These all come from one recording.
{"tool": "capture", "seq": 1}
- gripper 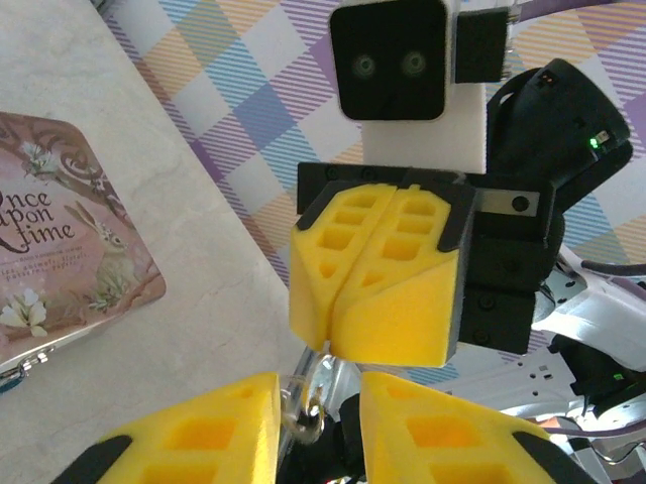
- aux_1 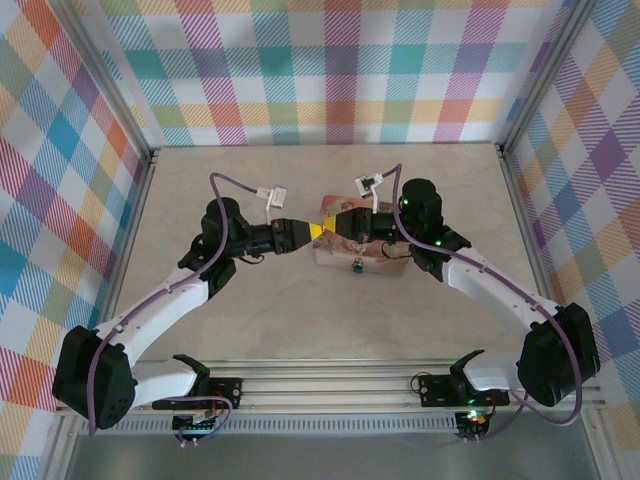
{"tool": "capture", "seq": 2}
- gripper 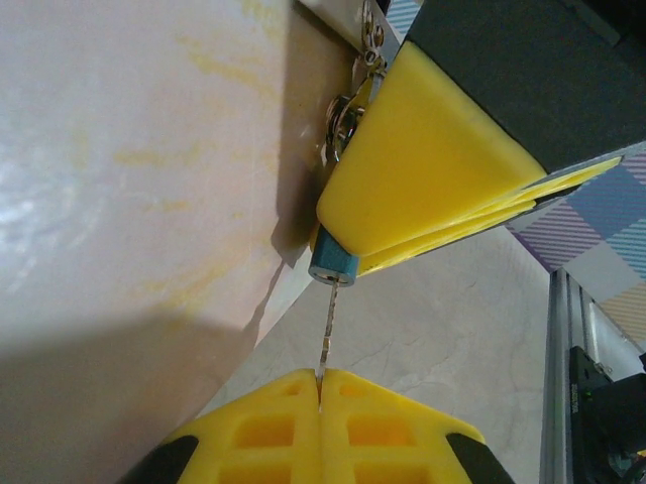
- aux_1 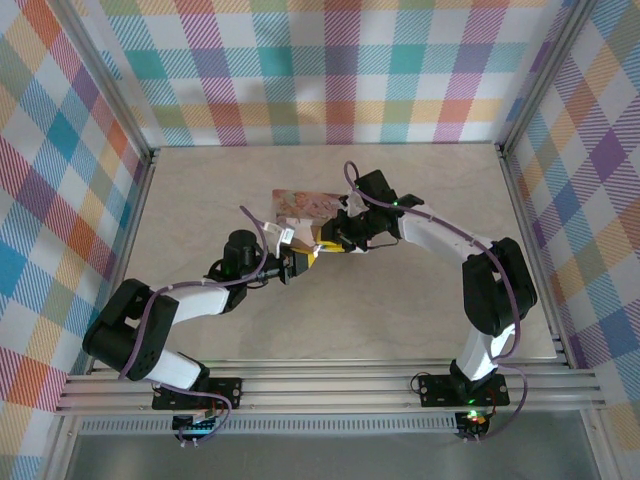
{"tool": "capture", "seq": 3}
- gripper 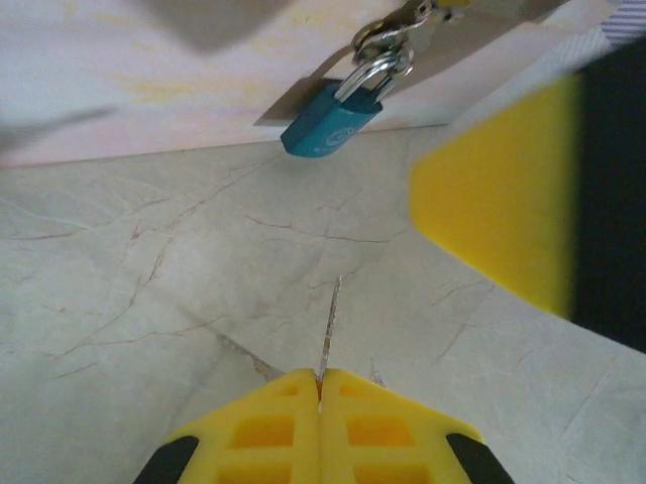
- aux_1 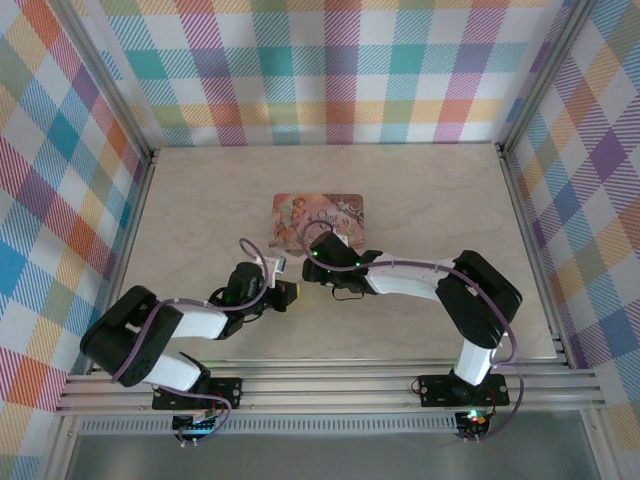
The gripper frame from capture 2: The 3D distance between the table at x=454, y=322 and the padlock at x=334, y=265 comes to 326mm.
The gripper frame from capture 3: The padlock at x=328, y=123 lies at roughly 117mm from the camera.
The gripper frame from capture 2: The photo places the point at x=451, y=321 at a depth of 370mm.
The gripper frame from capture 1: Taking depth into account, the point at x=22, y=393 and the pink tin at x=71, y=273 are 101mm apart.
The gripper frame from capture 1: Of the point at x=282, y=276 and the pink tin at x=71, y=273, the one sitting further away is the point at x=282, y=276.
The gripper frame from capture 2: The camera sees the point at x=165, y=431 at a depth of 64mm.
